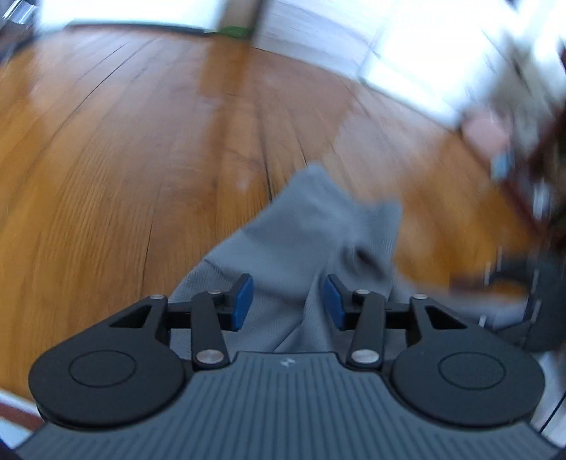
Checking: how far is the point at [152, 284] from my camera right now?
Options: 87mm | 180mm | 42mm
180mm
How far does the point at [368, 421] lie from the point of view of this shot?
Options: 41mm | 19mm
41mm
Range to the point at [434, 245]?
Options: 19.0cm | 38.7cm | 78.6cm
38.7cm
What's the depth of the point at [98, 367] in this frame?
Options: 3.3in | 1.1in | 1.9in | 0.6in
1.9in
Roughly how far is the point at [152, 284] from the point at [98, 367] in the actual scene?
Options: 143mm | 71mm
143mm
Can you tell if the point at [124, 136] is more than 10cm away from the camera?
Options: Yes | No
Yes
